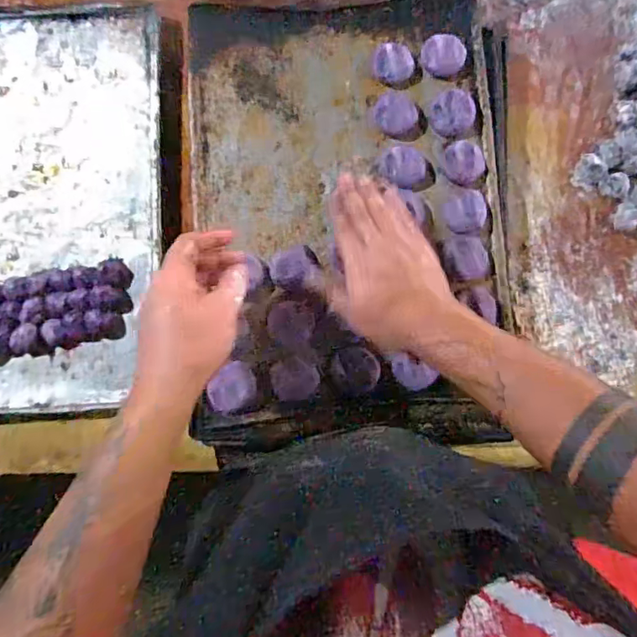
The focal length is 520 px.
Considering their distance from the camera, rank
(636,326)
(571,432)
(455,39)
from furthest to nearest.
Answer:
(636,326), (455,39), (571,432)

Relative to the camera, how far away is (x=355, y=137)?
1.812 feet

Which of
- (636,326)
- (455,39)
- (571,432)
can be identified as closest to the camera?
(571,432)

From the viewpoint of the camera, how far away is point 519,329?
57.9cm

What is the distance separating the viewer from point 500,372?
0.47 metres

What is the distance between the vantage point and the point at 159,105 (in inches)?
22.01

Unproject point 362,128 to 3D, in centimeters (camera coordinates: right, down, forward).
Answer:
(5.0, -21.4, 55.0)

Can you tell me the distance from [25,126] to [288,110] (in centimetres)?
29.1

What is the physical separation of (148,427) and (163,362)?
0.05 metres

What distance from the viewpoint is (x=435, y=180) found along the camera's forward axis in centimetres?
54.0

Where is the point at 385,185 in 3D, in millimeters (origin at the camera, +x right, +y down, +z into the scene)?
(72, -144, 530)

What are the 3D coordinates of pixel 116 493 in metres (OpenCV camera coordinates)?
(-0.133, 0.111, 0.374)

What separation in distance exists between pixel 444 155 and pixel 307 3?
0.24 m

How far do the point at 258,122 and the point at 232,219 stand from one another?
0.368 ft

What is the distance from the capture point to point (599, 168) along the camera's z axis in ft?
1.84

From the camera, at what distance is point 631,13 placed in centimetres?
57.2

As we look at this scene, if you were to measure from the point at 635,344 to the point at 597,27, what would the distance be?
386 millimetres

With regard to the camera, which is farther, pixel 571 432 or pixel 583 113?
pixel 583 113

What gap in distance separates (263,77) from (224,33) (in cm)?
7.2

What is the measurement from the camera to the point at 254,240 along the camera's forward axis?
547 mm

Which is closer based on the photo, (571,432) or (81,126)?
(571,432)

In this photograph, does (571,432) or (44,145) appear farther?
(44,145)

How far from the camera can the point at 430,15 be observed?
529 mm
